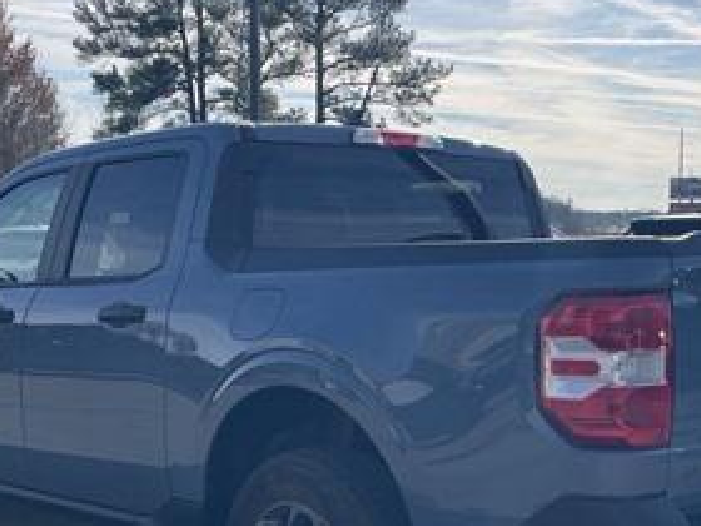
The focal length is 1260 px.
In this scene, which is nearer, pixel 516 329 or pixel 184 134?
pixel 516 329

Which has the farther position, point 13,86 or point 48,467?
point 13,86

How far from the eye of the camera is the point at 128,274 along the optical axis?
189 inches

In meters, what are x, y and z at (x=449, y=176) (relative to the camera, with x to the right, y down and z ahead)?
(0.40, -0.35, 5.13)

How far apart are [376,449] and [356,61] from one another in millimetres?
36231

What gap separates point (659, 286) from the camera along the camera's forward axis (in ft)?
10.6

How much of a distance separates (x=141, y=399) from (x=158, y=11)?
3614 cm

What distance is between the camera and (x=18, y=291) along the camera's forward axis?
211 inches

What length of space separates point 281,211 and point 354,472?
117cm

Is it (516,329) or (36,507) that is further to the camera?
(36,507)

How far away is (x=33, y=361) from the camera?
204 inches

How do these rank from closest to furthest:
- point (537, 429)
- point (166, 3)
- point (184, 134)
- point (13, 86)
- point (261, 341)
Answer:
point (537, 429), point (261, 341), point (184, 134), point (166, 3), point (13, 86)

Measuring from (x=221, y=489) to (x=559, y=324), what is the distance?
5.39ft

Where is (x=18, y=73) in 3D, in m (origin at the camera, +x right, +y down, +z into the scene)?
(-18.42, -10.43, 72.50)

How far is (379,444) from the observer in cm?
367

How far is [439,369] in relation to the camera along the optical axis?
3.49 metres

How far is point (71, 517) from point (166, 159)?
5.01ft

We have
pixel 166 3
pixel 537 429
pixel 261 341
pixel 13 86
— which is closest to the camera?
pixel 537 429

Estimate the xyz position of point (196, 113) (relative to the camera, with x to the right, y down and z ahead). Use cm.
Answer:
(-465, -448, 3917)

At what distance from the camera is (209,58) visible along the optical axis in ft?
129

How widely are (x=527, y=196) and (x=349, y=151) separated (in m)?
1.00

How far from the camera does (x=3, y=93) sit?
70006 millimetres

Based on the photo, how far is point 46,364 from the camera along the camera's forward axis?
511 cm
